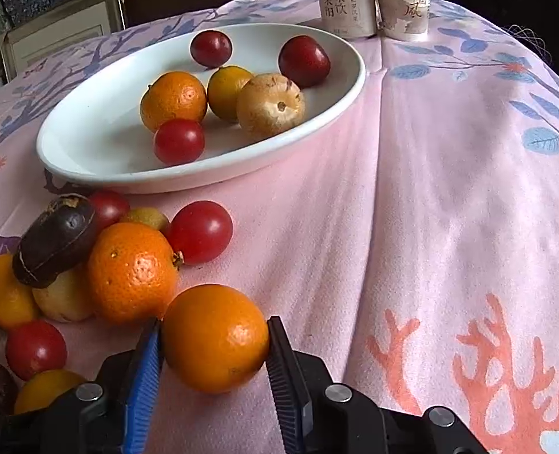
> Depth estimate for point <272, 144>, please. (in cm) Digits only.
16.7
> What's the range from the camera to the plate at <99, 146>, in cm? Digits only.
24.7
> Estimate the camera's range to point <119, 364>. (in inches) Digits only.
3.2
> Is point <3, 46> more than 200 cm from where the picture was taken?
Nope.
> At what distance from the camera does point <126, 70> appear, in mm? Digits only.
313
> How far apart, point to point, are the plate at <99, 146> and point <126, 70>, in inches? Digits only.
4.7
